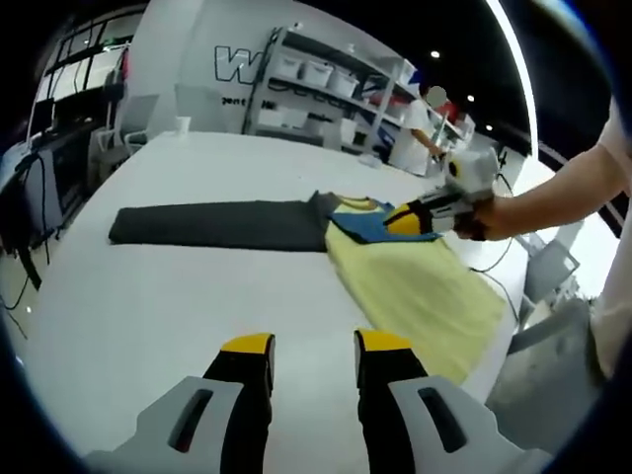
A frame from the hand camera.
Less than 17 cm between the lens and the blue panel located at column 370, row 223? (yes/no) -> No.
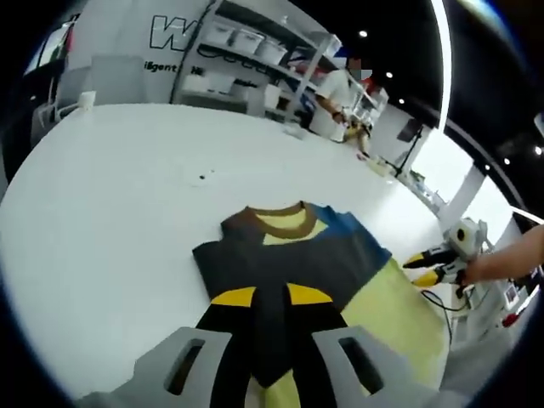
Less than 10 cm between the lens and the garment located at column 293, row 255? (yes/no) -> No.
